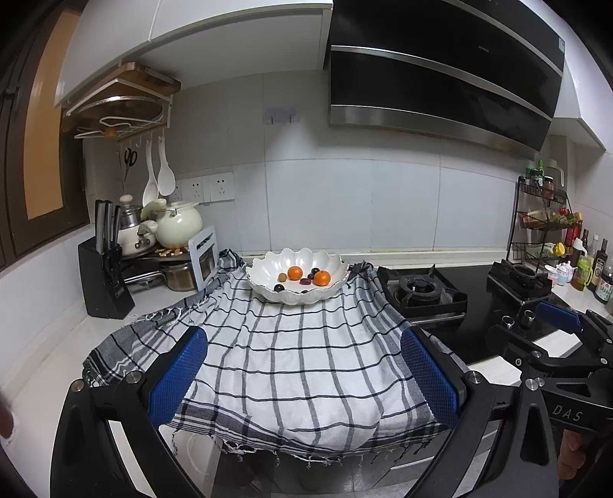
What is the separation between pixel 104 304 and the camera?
47.7 cm

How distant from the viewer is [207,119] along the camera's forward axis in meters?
0.625

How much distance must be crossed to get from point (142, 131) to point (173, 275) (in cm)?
48.0

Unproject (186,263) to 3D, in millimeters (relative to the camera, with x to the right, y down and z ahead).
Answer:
(-336, 10, 619)

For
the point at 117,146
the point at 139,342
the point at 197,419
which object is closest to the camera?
the point at 197,419

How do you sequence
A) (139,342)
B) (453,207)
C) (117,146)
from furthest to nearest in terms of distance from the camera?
(453,207) → (117,146) → (139,342)

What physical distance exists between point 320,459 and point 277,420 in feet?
0.447

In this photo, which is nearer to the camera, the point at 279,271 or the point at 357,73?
the point at 357,73

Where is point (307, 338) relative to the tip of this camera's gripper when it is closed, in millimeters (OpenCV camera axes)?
(7, 127, 339)

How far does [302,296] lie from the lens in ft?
1.738

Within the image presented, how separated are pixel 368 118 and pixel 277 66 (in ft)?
1.038

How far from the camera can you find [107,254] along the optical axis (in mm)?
437

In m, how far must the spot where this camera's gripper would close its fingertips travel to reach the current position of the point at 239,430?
0.273

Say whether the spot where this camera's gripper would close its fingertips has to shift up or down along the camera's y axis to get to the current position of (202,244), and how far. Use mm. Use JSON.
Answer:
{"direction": "up", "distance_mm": 80}

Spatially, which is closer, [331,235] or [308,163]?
[308,163]

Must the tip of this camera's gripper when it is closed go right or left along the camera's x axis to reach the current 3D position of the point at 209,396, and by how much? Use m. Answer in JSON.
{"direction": "left", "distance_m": 0.154}

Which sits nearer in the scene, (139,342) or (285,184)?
(139,342)

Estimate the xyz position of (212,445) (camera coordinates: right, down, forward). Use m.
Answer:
(-0.130, 0.266, 0.240)

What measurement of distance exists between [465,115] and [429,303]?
56.6cm

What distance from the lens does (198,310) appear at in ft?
1.828

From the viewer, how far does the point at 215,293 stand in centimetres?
63.2

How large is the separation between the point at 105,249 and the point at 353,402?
651 millimetres

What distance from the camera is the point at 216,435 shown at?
10.21 inches

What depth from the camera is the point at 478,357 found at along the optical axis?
1.155ft

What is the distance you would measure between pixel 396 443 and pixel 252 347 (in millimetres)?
334

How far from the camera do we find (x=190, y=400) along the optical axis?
302mm

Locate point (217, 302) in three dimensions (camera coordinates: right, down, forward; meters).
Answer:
(-0.233, 0.115, 0.604)
